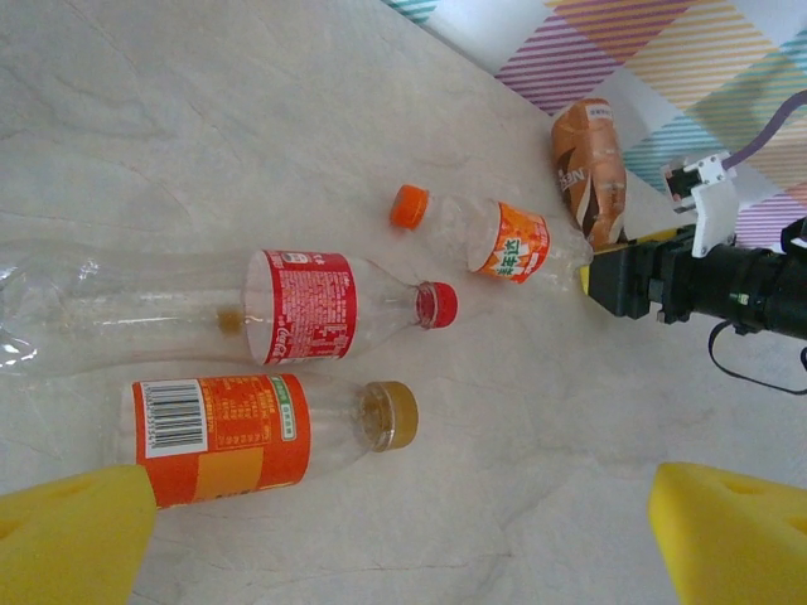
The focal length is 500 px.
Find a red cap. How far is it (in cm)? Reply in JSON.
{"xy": [438, 303], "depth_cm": 31.3}
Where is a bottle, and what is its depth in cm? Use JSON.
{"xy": [82, 308], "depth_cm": 25.7}
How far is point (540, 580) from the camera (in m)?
0.336
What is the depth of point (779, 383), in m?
0.572
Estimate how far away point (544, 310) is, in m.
0.421
